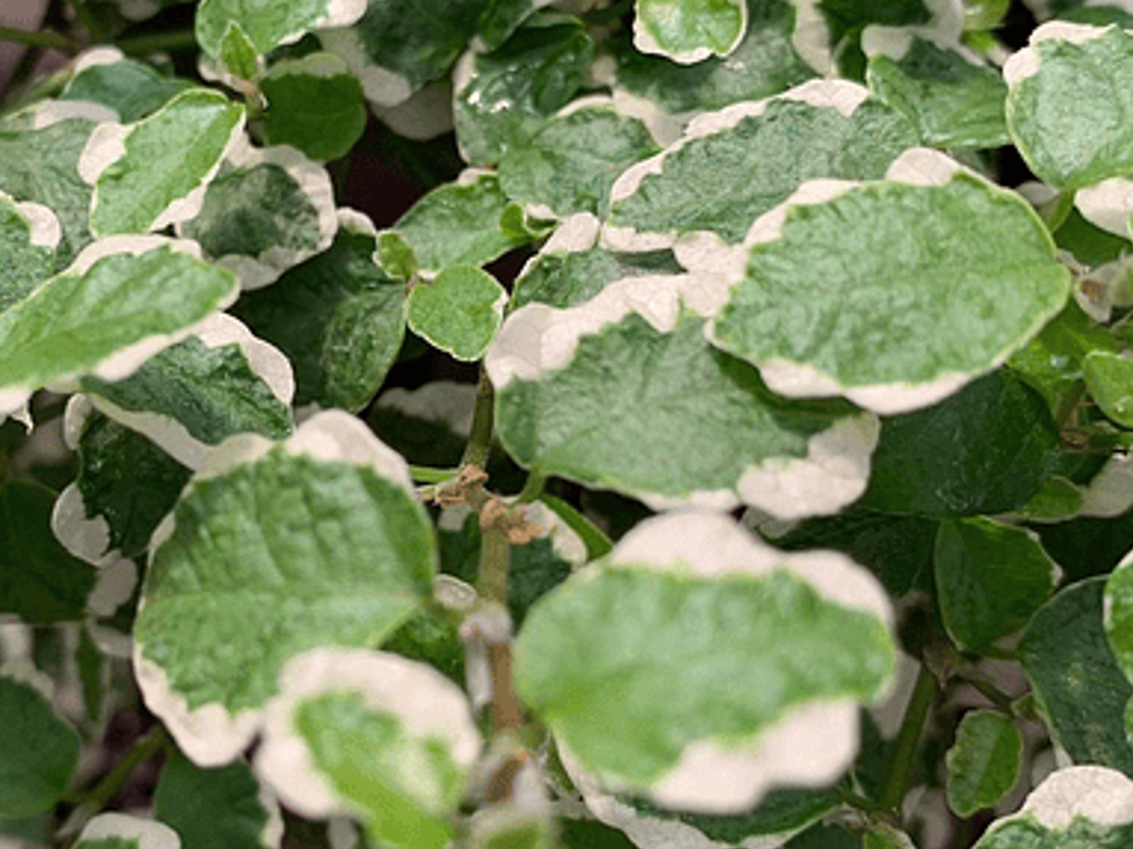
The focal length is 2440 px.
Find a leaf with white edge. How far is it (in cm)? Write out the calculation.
Pixel: (664, 409)
Edges: (489, 350), (865, 480)
Size in the image = sqrt((865 - 489)**2 + (480 - 350)**2) = 398 px
Real size ~ 2.5 cm
Depth = focal length * real size / size in the image = 2440 * 2.5 / 398 = 15.3 cm
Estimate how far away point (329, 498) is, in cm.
14.9
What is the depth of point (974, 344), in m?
0.148
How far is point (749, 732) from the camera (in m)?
0.130
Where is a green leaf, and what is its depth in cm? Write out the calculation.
Pixel: (708, 664)
Edges: (516, 667), (894, 661)
Size in the image = sqrt((894 - 516)**2 + (667 - 661)**2) = 378 px
Real size ~ 2.1 cm
Depth = focal length * real size / size in the image = 2440 * 2.1 / 378 = 13.6 cm
